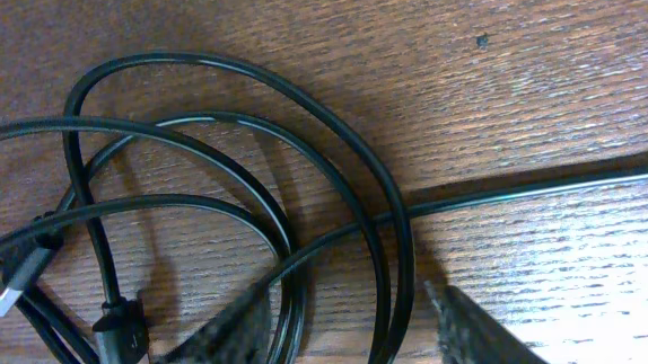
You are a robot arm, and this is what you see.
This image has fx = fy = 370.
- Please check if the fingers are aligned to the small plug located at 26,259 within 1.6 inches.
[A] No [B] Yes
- [A]
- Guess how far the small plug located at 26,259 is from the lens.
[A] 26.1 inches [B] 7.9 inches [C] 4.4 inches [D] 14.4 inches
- [C]
